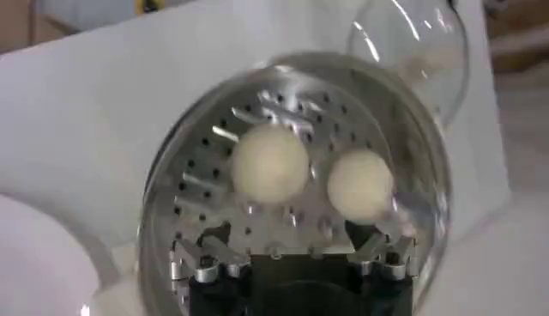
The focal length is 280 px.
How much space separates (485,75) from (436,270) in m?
0.512

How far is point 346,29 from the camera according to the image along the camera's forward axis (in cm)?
47.2

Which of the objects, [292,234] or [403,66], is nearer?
[292,234]

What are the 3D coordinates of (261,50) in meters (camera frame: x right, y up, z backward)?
(-0.023, 0.169, -0.423)

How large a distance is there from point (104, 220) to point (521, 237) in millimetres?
755

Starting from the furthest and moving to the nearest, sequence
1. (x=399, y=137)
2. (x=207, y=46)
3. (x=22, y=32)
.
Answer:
(x=22, y=32), (x=207, y=46), (x=399, y=137)

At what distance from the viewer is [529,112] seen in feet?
3.425

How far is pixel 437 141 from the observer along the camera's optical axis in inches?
10.52

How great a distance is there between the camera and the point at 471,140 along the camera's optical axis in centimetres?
60.2

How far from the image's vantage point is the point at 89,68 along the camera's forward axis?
344 millimetres

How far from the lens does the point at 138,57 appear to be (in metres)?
0.362

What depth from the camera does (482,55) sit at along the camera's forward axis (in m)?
0.578

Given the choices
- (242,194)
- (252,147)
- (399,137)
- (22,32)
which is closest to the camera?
(252,147)

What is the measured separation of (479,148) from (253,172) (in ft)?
1.985

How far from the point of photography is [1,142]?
32.0cm

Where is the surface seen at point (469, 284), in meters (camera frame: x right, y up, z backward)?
(0.356, -0.226, -0.510)

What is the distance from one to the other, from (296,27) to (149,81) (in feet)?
0.777

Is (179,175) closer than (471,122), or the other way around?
(179,175)

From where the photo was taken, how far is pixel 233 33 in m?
0.404

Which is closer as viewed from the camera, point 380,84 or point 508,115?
point 380,84

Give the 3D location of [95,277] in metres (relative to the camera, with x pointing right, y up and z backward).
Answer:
(-0.227, -0.145, -0.347)

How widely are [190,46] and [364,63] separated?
0.844 feet

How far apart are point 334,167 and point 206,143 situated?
13.7cm
